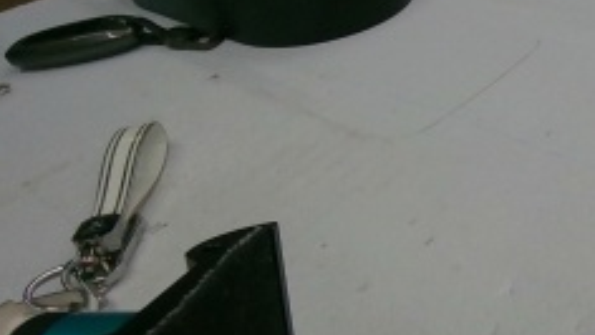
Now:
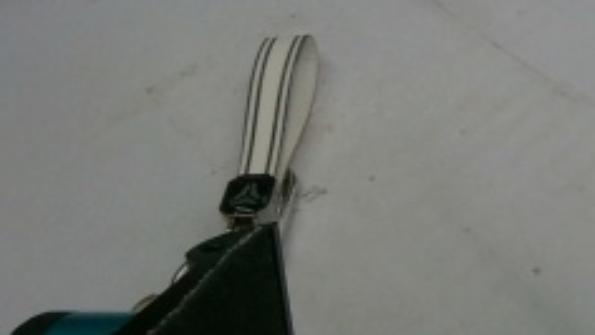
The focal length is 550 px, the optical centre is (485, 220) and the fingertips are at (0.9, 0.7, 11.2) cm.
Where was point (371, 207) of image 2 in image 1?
[202, 228]
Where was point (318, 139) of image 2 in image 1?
[164, 193]
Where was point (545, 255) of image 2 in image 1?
[331, 235]
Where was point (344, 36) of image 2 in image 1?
[191, 126]
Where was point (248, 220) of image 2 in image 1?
[95, 244]
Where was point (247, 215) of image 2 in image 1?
[95, 240]
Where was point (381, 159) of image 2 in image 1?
[213, 198]
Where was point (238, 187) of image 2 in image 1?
[87, 224]
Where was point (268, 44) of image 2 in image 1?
[120, 132]
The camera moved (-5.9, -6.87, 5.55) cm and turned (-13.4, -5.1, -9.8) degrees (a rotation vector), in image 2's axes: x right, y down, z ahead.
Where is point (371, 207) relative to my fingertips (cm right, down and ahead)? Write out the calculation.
In image 1: (202, 228)
Lens distortion: small
Without the rotation = (202, 228) rotated by (13.4, 5.1, 9.8) degrees = (267, 56)
Disparity in y = 56 − 207 = -151 px
Pixels from centre = 56 − 220 = -164 px
Depth = (focal length × move down − pixels from centre × move ahead) / disparity = (550 × (-6.87) − (-164) × 5.55) / (-151) = (-3778.5 − (-910.2)) / (-151) = -2868.3 / (-151) = 19.0 cm
Right of the camera = (x − centre x) × depth / focal length = (371 − 485) × 19.0 / 550 = -3.9 cm
Down from the camera = (y − centre y) × depth / focal length = (207 − 220) × 19.0 / 550 = -0.4 cm
From the fingertips = (right, down, depth) − fingertips = (-3.9, -0.4, 19.0) − (0.9, 0.7, 11.2) = (-4.8, -1.1, 7.8) cm
If I closed now, would that point be between the fingertips? no
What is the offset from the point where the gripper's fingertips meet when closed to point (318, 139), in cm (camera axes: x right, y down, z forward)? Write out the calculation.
In image 1: (164, 193)
Lens distortion: small
Without the rotation = (164, 193) rotated by (13.4, 5.1, 9.8) degrees = (233, 14)
Disparity in y = 14 − 139 = -125 px
Pixels from centre = 14 − 220 = -206 px
Depth = (focal length × move down − pixels from centre × move ahead) / disparity = (550 × (-6.87) − (-206) × 5.55) / (-125) = (-3778.5 − (-1143.3)) / (-125) = -2635.2 / (-125) = 21.1 cm
Right of the camera = (x − centre x) × depth / focal length = (318 − 485) × 21.1 / 550 = -6.4 cm
Down from the camera = (y − centre y) × depth / focal length = (139 − 220) × 21.1 / 550 = -3.1 cm
From the fingertips = (right, down, depth) − fingertips = (-6.4, -3.1, 21.1) − (0.9, 0.7, 11.2) = (-7.3, -3.8, 9.9) cm
If I closed now, would that point be between the fingertips? no
